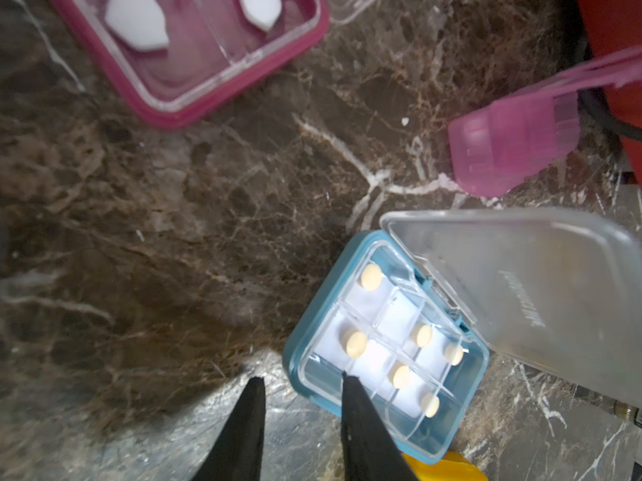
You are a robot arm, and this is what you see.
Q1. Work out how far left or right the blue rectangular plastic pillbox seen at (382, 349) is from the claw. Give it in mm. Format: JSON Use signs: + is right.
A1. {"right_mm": 39}

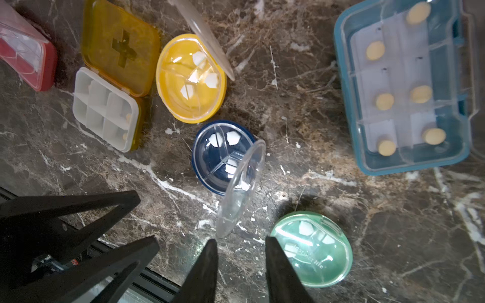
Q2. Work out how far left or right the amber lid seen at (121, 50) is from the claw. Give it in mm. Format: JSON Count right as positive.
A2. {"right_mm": -140}

